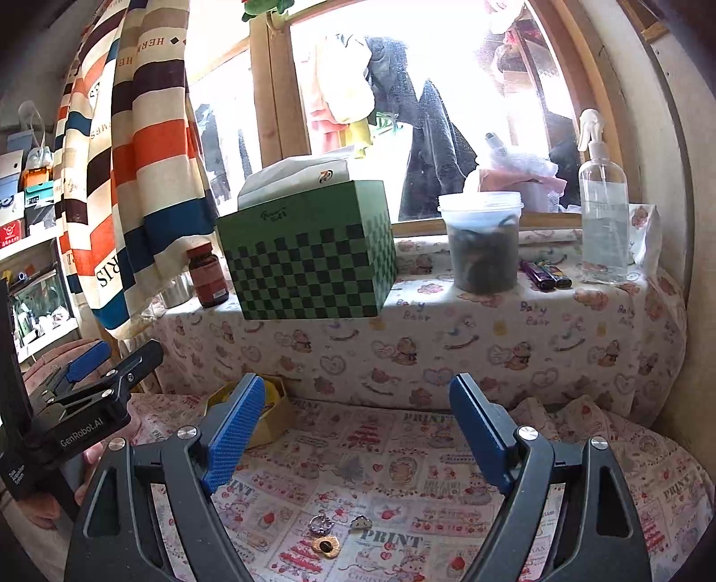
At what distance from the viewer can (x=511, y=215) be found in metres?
0.236

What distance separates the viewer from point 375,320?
0.299 meters

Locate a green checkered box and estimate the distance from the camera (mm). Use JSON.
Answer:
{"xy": [309, 264], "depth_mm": 268}

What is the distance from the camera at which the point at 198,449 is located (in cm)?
6.5

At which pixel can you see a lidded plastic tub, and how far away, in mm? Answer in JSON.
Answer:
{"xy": [482, 242], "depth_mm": 254}

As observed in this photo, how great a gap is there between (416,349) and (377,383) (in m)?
0.075

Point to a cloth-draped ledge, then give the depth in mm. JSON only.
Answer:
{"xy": [492, 314], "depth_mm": 257}

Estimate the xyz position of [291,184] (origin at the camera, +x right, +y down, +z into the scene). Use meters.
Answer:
(-0.072, -0.127, 0.274)

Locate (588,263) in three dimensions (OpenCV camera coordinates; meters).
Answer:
(0.294, -0.049, 0.257)

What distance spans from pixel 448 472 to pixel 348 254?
0.770 feet

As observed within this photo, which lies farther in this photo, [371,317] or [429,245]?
[429,245]

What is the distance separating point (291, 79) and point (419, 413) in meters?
0.583

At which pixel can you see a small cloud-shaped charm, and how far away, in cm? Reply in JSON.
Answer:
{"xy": [360, 522], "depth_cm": 18.4}

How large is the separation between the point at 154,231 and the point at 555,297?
536 mm

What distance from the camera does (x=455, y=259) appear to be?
0.957 feet

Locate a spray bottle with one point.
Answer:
[602, 206]

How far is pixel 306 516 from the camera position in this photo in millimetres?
198

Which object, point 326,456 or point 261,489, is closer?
point 261,489

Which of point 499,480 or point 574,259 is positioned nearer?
point 499,480

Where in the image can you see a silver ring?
[320, 523]

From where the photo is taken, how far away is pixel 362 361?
329mm

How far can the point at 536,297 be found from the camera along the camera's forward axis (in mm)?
239

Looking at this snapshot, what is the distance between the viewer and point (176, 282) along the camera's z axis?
0.473 m
